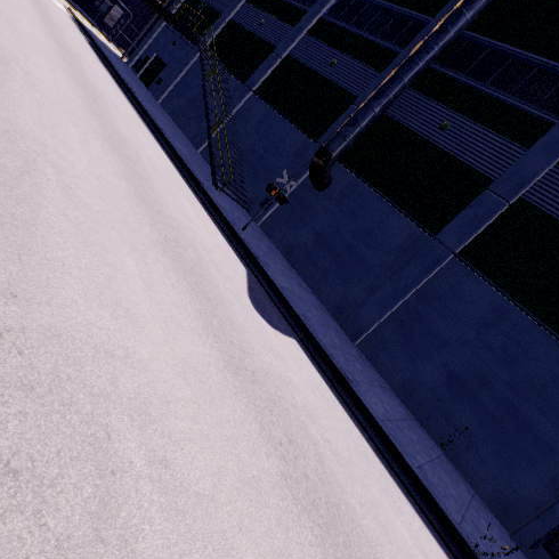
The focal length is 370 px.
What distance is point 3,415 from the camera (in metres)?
2.71

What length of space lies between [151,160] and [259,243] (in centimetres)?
496

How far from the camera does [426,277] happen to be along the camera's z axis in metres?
13.2

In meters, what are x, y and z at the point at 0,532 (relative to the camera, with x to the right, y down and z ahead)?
(-1.63, 1.48, 2.20)

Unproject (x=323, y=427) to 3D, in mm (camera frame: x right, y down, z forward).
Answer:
(823, 2739, 6746)

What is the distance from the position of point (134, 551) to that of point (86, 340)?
2.05m

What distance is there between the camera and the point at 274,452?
4937 millimetres

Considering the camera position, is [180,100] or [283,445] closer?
[283,445]

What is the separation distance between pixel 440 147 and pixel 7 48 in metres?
14.6

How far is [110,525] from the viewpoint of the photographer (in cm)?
268

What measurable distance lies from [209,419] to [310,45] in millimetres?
22445

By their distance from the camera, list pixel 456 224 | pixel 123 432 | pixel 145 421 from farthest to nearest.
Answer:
pixel 456 224 → pixel 145 421 → pixel 123 432

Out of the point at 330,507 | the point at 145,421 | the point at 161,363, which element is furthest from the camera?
the point at 330,507

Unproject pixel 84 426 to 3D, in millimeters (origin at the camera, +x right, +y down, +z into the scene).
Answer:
(-1632, 1235, 3130)

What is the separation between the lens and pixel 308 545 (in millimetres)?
4058

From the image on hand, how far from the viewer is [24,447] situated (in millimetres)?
2649

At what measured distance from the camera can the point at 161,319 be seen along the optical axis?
5.32 meters

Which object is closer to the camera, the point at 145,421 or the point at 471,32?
the point at 145,421

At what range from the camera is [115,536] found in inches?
104

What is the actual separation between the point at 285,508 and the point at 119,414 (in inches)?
88.1

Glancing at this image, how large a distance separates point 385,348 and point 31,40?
1617 cm

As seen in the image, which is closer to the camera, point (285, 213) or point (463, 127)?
point (463, 127)

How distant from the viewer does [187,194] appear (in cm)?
1289
